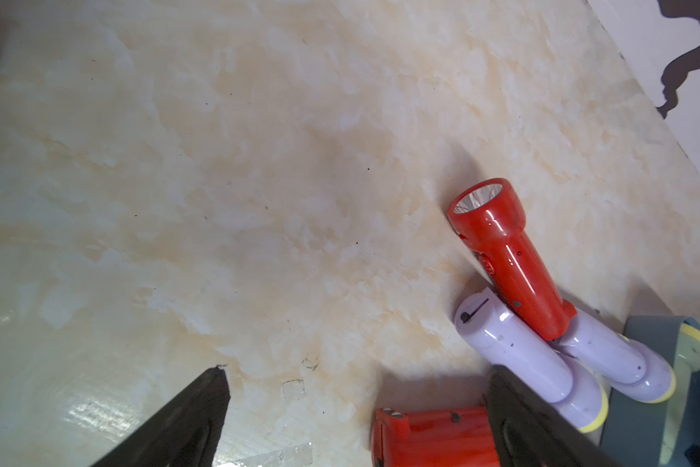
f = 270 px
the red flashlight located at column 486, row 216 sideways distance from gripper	3.5 in to the right
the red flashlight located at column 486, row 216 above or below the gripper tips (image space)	above
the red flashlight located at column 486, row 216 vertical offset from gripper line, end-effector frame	0.6 in up
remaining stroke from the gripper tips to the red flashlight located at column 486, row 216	4.0 in
